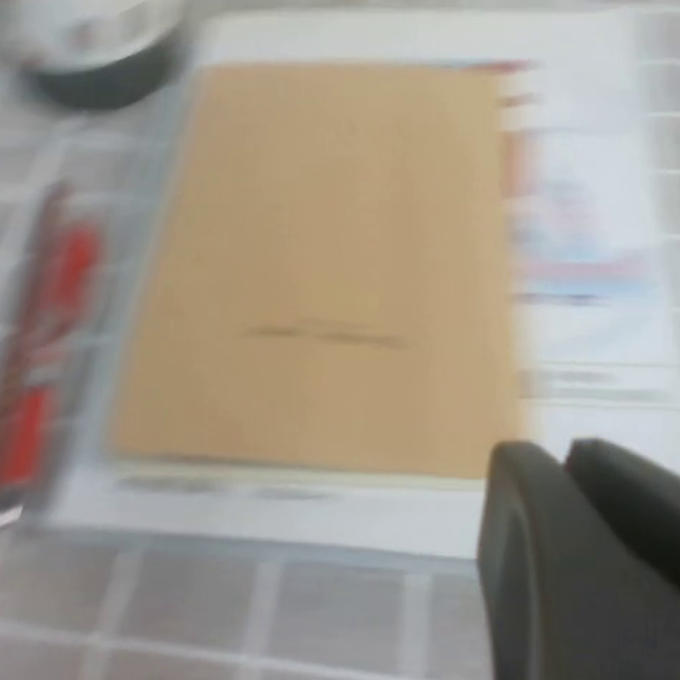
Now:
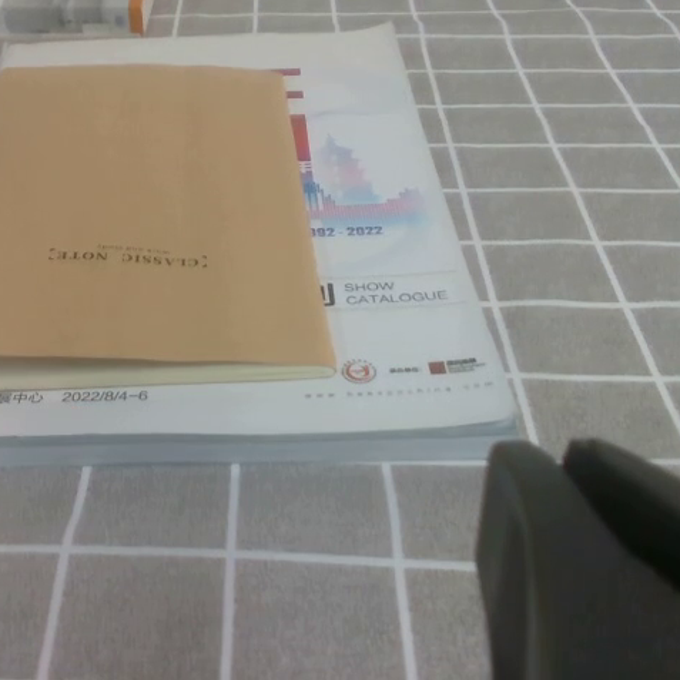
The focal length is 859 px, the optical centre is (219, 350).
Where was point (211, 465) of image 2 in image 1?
[399, 579]
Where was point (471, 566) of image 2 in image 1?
out of view
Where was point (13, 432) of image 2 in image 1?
[206, 528]
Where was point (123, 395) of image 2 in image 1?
[313, 496]
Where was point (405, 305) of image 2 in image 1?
[620, 408]
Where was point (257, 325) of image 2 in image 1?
[455, 428]
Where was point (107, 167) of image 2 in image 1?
[303, 211]
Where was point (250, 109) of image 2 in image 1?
[458, 128]
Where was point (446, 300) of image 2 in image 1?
[668, 404]
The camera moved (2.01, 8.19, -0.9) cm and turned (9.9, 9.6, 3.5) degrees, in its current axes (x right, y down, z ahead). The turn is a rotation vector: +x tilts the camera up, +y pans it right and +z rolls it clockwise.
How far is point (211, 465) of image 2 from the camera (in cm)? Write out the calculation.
Same point in image 1: (399, 579)
Lens distortion: small
Corrected for the turn = (399, 579) rotated by (-9.9, -9.6, -3.5) degrees = (278, 732)
Disparity in y = 732 - 465 = 267 px
Pixels from centre = 732 - 350 = 382 px
Depth = (focal length · move down - pixels from centre · move ahead) / disparity = (859 · 8.19 - 382 · (-0.9)) / 267 = (7035.21 - (-343.8)) / 267 = 7379.01 / 267 = 27.6 cm
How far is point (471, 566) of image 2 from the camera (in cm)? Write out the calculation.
Same point in image 1: out of view, so can't triangulate
Estimated depth ≈ 24.8 cm
